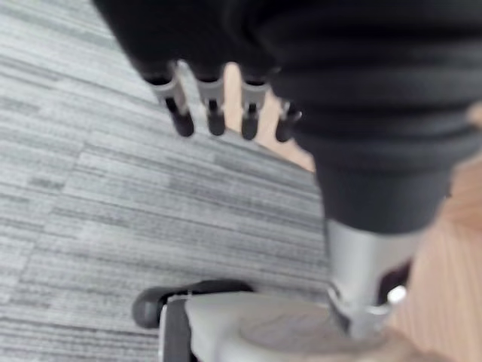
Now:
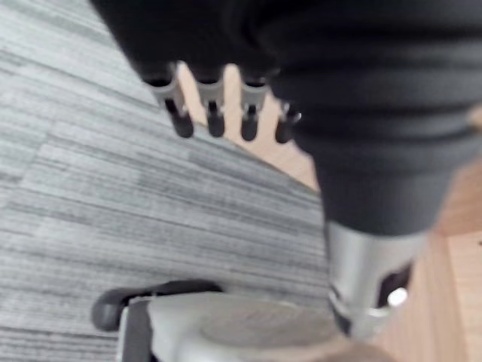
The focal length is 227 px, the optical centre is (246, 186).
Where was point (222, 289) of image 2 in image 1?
[253, 289]
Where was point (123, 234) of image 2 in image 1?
[157, 236]
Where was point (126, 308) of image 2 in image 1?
[164, 306]
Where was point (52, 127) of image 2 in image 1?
[88, 137]
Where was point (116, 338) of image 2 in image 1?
[156, 336]
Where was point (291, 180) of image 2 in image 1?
hidden
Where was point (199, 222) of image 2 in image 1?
[227, 222]
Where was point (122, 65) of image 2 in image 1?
hidden
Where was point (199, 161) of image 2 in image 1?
[225, 163]
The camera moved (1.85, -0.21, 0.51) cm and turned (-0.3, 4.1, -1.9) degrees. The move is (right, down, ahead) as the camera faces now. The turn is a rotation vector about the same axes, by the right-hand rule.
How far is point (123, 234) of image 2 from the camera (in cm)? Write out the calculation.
Match in image 1: (157, 236)
Lens distortion: small
With the camera's turn undone = (157, 236) rotated by (0.3, -4.1, 1.9) degrees = (136, 233)
Disparity in x = 136 − 123 = 13 px
Pixels from centre = 136 − 246 = -110 px
Depth = (focal length × move right − pixels from centre × move ahead) ÷ disparity = (227 × 1.85 − (-110) × 0.51) ÷ 13 = (419.95 − (-56.1)) ÷ 13 = 476.05 ÷ 13 = 36.6 cm
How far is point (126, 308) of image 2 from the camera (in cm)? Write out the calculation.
Match in image 1: (164, 306)
Lens distortion: small
With the camera's turn undone = (164, 306) rotated by (0.3, -4.1, 1.9) degrees = (141, 305)
Disparity in x = 141 − 126 = 15 px
Pixels from centre = 141 − 246 = -105 px
Depth = (focal length × move right − pixels from centre × move ahead) ÷ disparity = (227 × 1.85 − (-105) × 0.51) ÷ 15 = (419.95 − (-53.55)) ÷ 15 = 473.5 ÷ 15 = 31.6 cm
